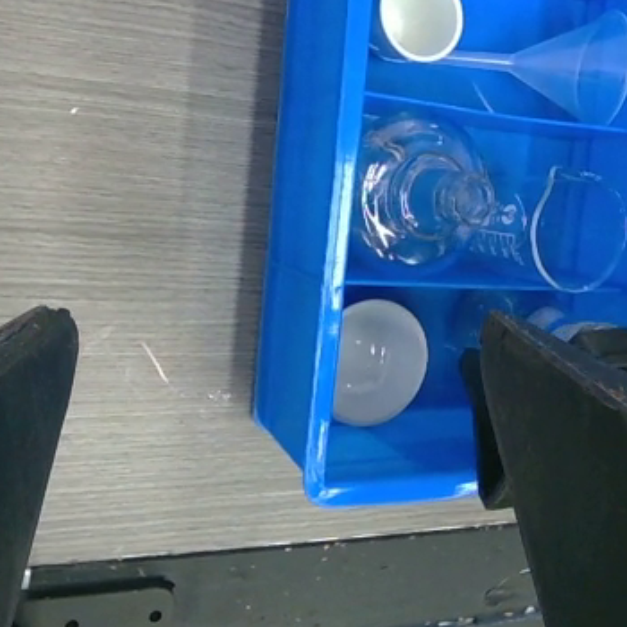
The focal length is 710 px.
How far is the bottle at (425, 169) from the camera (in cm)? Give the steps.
True size ≈ 6.8 cm
Opposite edges: (420, 263), (429, 116)
Apparent size = √((429 - 420)² + (263 - 116)²) = 147 px
Depth = focal length × true size / apparent size = 710 × 6.8 / 147 = 32.8 cm
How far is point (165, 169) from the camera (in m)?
0.337
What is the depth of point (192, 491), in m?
0.358
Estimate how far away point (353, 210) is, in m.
0.318
